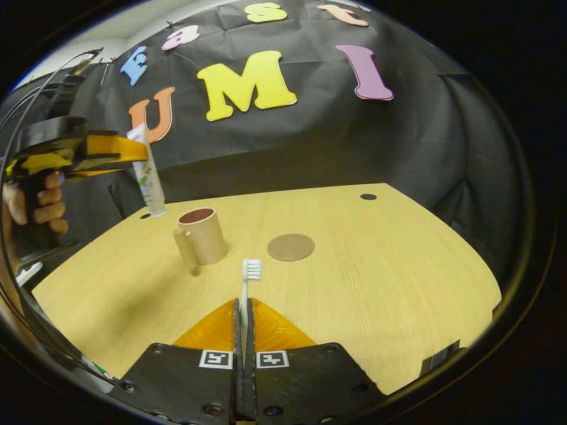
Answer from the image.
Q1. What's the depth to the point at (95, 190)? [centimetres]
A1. 64.6 centimetres

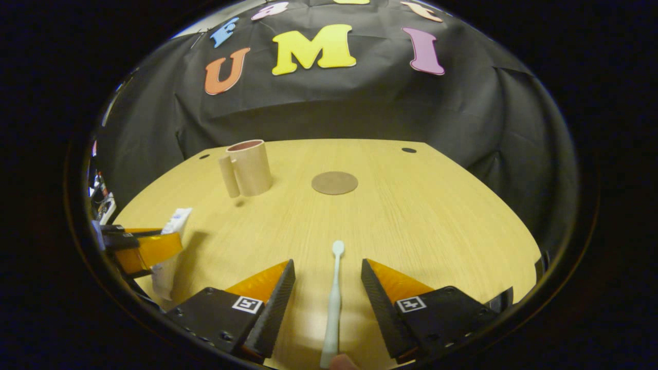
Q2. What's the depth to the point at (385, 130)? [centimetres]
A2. 60.8 centimetres

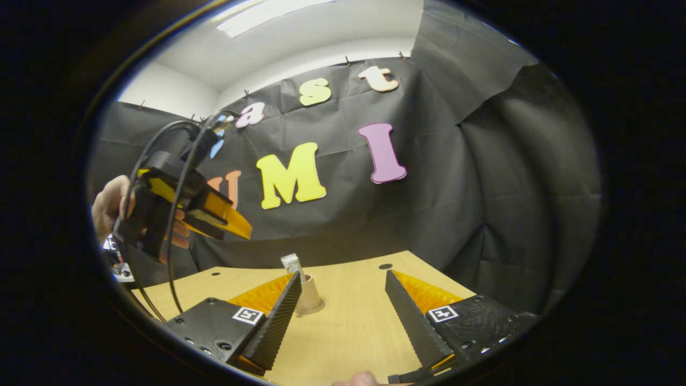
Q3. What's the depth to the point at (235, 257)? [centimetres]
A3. 78.2 centimetres

